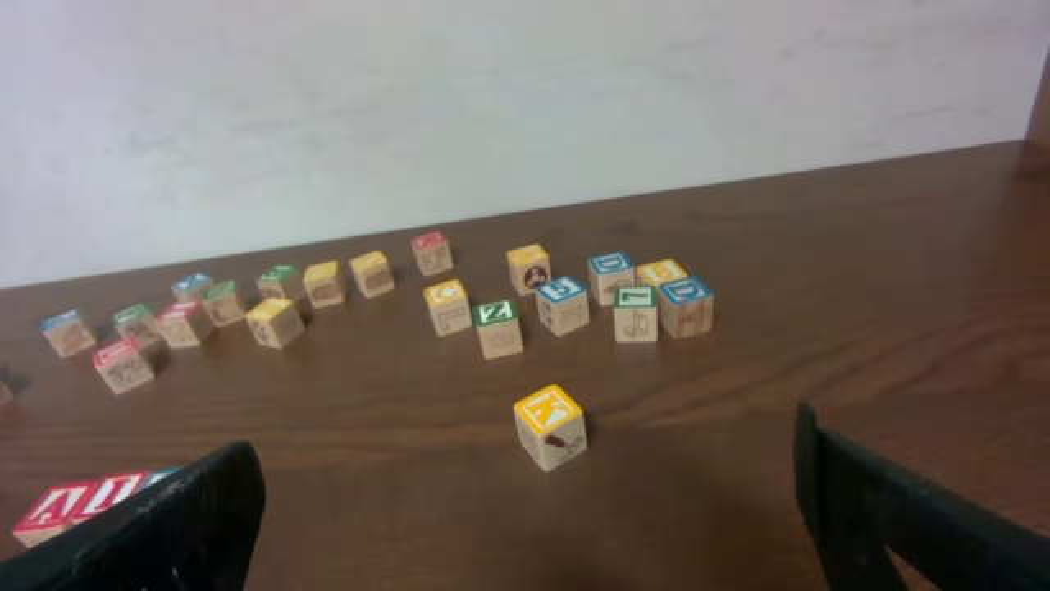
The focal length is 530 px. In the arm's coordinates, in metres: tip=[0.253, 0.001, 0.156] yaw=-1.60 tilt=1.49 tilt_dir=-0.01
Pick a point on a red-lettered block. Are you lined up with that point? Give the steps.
Red-lettered block: pixel (45, 522)
Where the gripper would land if lowered straight down: below the picture
Offset right in the picture: about -0.274 m
Offset up in the picture: about 0.115 m
Picture right, in the arm's axes = (cos(yaw), sin(yaw)) = (cos(-1.60), sin(-1.60)) = (-0.029, -1.000)
Picture up, in the arm's axes = (-sin(yaw), cos(yaw)) = (1.000, -0.029)
Move = offset right * picture right + offset up * picture up = -0.274 * (-0.029, -1.000) + 0.115 * (1.000, -0.029) = (0.123, 0.271) m
Goal = tip + move = (0.253, 0.001) + (0.123, 0.271) = (0.376, 0.272) m
Distance to move = sqrt(0.123^2 + 0.271^2) = 0.298 m
Lined up (within 0.02 m)? 0.298 >= 0.02, so no
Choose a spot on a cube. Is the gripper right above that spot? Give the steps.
Cube: pixel (497, 325)
Where the gripper would land if lowered straight down: below the picture
Offset right in the picture: about -0.038 m
Offset up in the picture: about 0.255 m
Picture right, in the arm's axes = (cos(yaw), sin(yaw)) = (cos(-1.60), sin(-1.60)) = (-0.029, -1.000)
Picture up, in the arm's axes = (-sin(yaw), cos(yaw)) = (1.000, -0.029)
Move = offset right * picture right + offset up * picture up = -0.038 * (-0.029, -1.000) + 0.255 * (1.000, -0.029) = (0.256, 0.031) m
Goal = tip + move = (0.253, 0.001) + (0.256, 0.031) = (0.509, 0.032) m
Distance to move = sqrt(0.256^2 + 0.031^2) = 0.258 m
Lined up (within 0.02 m)? 0.258 >= 0.02, so no
